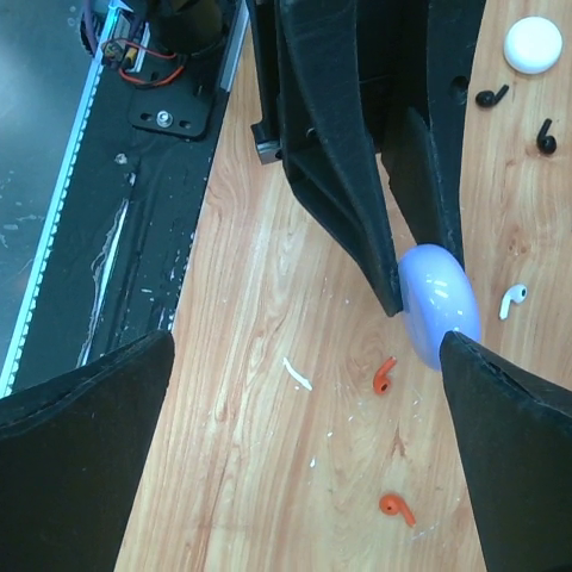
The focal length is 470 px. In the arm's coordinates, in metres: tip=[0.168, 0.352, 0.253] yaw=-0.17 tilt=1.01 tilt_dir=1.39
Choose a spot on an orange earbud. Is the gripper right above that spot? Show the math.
Orange earbud: pixel (391, 503)
Going straight down, the gripper lands at: (308, 349)
Gap right in the picture: about 0.065 m
Gap up in the picture: about -0.120 m
Picture right, in the arm's axes = (cos(yaw), sin(yaw)) = (cos(-0.17), sin(-0.17)) = (0.986, -0.169)
Picture up, in the arm's axes = (-sin(yaw), cos(yaw)) = (0.169, 0.986)
Move = gap right * picture right + gap up * picture up = 0.065 * (0.986, -0.169) + (-0.120) * (0.169, 0.986) = (0.044, -0.129) m
Target = tip + move = (0.168, 0.352) + (0.044, -0.129) = (0.212, 0.223) m
Length of the move = sqrt(0.044^2 + (-0.129)^2) = 0.136 m
Lined up (within 0.02 m)? 0.136 >= 0.02, so no
